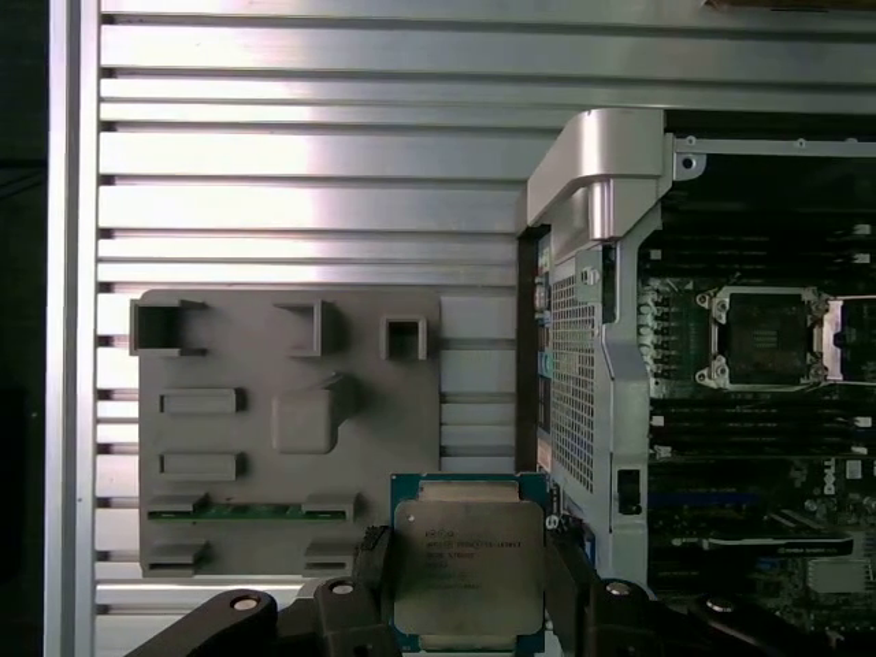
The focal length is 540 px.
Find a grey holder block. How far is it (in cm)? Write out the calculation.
Pixel: (308, 416)
Edges: (314, 386), (314, 453)
Span in pixels = 453 - 386 = 67 px
Real span ≈ 3.2 cm
Distance from the camera = focal length · real span / span in pixels = 540 · 3.2 / 67 = 25.8 cm
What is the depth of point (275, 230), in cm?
40.2
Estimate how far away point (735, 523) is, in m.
0.34
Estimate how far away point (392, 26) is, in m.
0.40
